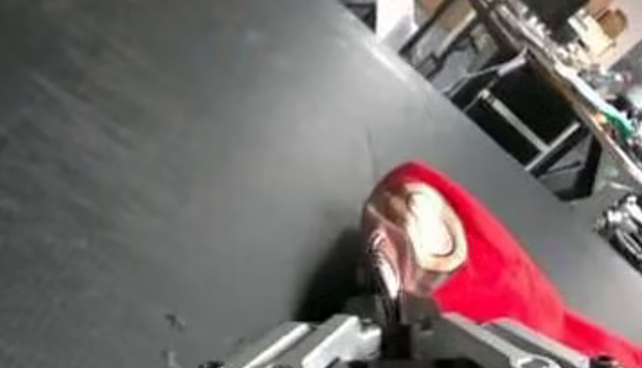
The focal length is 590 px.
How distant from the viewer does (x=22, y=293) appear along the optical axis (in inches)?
6.05

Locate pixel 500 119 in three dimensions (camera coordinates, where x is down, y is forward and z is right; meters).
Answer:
(-0.451, 4.019, 1.255)

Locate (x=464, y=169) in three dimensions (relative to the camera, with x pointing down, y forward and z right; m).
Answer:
(-0.012, 0.481, 0.119)

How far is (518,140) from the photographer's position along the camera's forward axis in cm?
400.0

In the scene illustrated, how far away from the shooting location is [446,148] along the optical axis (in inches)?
19.19

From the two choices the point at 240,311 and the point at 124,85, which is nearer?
the point at 240,311

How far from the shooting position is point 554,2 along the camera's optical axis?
2.031 m

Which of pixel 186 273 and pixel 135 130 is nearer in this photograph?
pixel 186 273

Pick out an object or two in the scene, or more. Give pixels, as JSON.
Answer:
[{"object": "red shirt", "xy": [529, 304]}]

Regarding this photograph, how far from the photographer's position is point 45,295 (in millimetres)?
158

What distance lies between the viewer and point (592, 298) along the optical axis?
0.486 meters

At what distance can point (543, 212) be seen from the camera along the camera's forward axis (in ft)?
1.852

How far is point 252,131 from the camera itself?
288mm

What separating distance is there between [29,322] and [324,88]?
0.886 ft

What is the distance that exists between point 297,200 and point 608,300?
374mm

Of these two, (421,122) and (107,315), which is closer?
(107,315)

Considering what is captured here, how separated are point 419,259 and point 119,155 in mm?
122

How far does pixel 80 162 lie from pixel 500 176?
0.424 m
